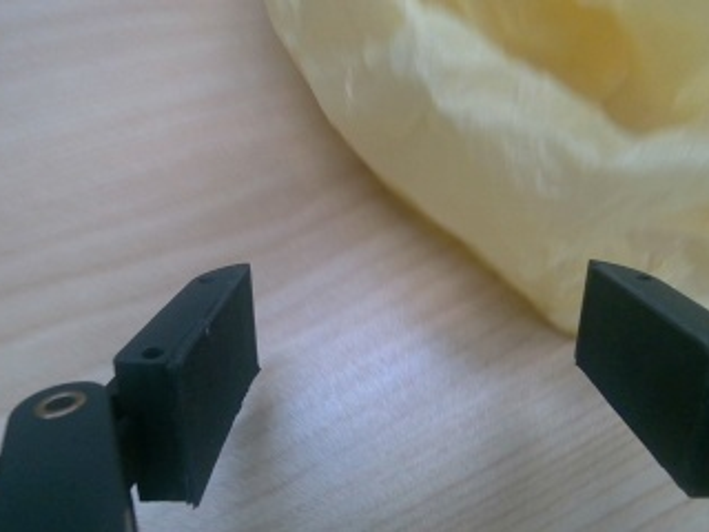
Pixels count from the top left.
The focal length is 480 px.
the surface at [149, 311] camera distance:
132 millimetres.
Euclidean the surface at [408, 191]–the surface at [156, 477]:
100 millimetres.
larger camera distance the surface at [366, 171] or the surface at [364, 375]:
The surface at [366, 171].
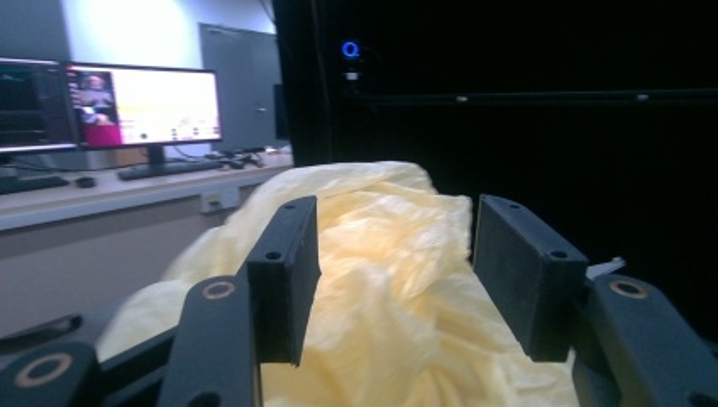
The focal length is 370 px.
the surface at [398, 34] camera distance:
1391 millimetres.
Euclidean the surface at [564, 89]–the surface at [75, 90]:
1762 millimetres.
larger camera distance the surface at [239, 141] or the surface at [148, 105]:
The surface at [239, 141].
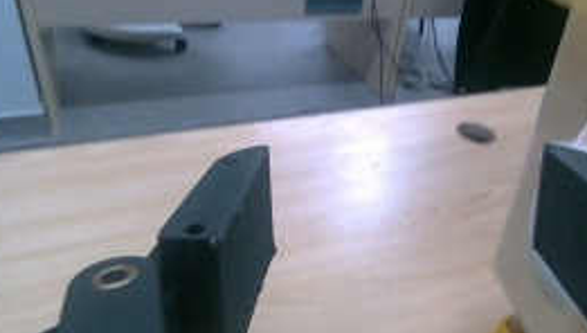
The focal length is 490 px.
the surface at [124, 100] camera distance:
1720 millimetres.
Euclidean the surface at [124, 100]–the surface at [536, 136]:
1649 millimetres.
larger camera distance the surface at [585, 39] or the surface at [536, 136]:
The surface at [536, 136].
